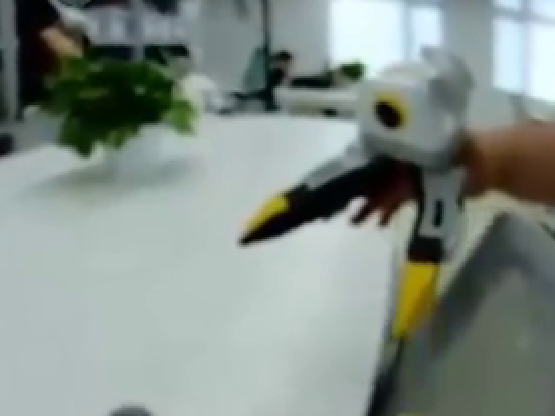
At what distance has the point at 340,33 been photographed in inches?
184.94

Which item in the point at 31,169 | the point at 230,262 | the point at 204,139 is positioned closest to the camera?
the point at 230,262

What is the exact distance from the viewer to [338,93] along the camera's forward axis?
11.517 ft

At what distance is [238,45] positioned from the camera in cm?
486.7

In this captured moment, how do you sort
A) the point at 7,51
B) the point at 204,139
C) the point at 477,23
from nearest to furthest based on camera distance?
the point at 204,139, the point at 7,51, the point at 477,23

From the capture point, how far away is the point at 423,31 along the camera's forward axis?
4.443 meters

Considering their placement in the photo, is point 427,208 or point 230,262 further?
point 230,262

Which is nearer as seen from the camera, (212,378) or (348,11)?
(212,378)

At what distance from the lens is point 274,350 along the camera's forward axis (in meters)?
0.405

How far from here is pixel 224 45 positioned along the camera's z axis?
4.899 meters

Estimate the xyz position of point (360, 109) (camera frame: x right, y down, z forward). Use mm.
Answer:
(63, -70, 302)

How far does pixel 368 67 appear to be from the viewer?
471.8 cm

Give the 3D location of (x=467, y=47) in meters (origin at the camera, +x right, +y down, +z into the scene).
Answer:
(2.290, -1.805, 4.352)

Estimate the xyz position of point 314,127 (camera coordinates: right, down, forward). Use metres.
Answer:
(0.157, -0.318, 1.695)

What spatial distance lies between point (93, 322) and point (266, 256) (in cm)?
26.3

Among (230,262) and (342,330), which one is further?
(230,262)

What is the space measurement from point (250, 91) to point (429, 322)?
1.904 metres

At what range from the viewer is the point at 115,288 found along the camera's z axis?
49.0 centimetres

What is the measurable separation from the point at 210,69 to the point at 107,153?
14.495ft

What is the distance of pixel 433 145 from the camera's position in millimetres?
276

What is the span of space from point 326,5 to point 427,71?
4.981m

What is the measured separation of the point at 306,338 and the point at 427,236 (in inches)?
7.34

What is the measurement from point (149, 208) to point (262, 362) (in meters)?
0.458
